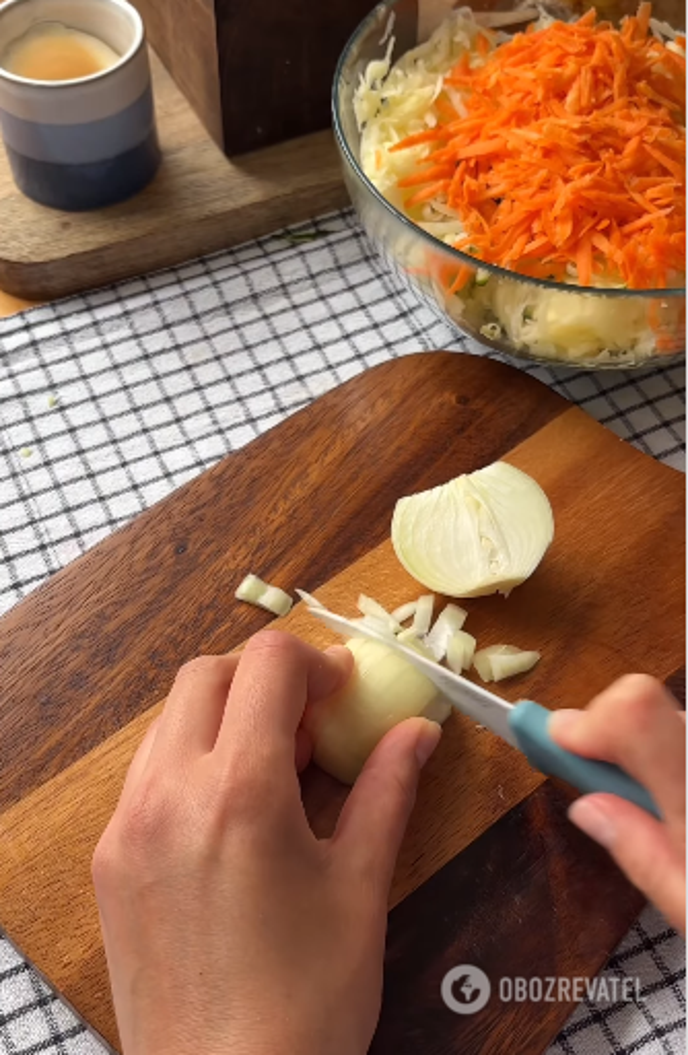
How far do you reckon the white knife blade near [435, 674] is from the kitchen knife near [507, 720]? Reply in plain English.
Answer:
distance from the white knife blade near [435, 674] to the kitchen knife near [507, 720] is roughly 7.0cm
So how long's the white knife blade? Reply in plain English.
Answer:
Lengthwise, the white knife blade comes in at around 11.4cm.
